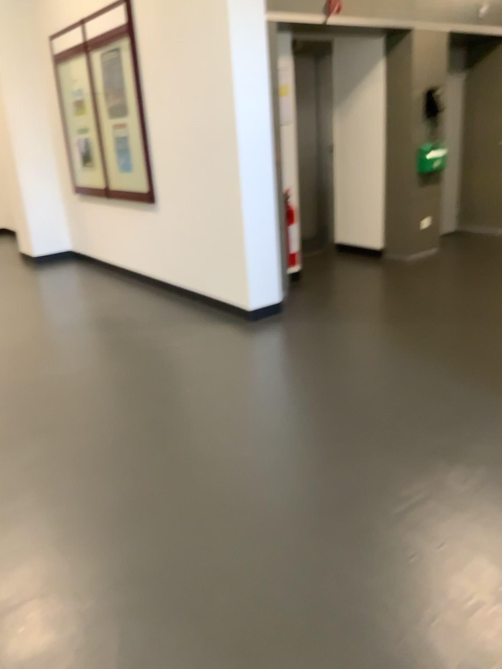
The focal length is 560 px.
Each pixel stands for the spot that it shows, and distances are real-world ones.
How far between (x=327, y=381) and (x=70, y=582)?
178 cm

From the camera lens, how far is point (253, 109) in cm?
385

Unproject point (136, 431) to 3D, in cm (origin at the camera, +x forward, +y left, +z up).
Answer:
(280, 57, -52)

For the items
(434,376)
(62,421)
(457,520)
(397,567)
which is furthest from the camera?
(434,376)

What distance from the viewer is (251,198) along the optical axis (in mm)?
4004

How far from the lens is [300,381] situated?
10.6ft

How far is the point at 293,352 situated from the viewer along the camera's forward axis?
12.0ft

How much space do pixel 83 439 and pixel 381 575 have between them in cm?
157

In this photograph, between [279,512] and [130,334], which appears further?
[130,334]

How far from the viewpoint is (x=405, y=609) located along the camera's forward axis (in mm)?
1672

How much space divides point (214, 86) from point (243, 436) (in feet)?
8.00

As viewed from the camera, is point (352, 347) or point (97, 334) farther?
point (97, 334)

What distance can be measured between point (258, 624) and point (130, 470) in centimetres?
101

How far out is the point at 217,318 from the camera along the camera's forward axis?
14.3 ft

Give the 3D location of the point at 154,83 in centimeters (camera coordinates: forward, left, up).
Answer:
(443, 75, 192)

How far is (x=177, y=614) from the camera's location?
67.1 inches

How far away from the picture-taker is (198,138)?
4129mm

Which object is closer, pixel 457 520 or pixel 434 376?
pixel 457 520

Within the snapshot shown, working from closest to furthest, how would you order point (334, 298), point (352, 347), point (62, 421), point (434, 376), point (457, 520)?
point (457, 520), point (62, 421), point (434, 376), point (352, 347), point (334, 298)

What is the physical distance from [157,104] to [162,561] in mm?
3658

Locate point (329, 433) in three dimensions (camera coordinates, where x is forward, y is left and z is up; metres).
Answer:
(2.66, -0.38, -0.50)

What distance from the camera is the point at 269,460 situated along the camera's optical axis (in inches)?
97.6

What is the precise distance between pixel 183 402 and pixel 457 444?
1.41 metres
